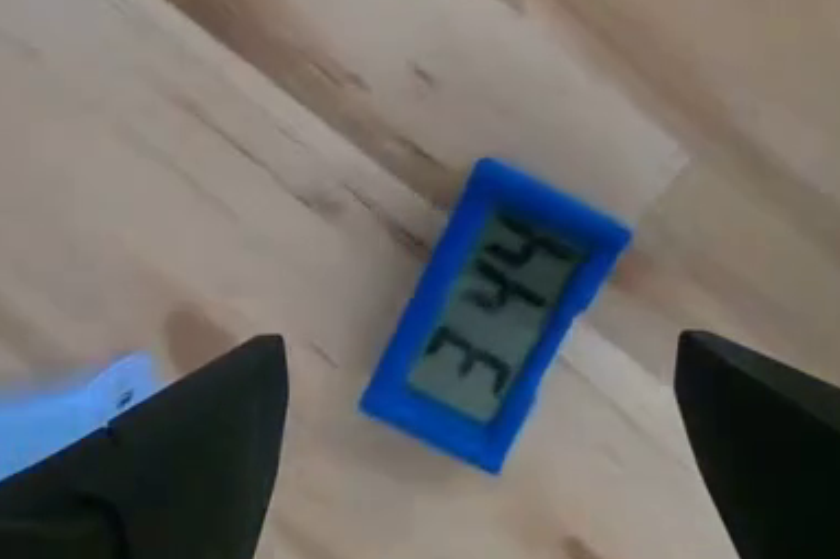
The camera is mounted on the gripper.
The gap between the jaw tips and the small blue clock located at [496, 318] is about 4 cm.
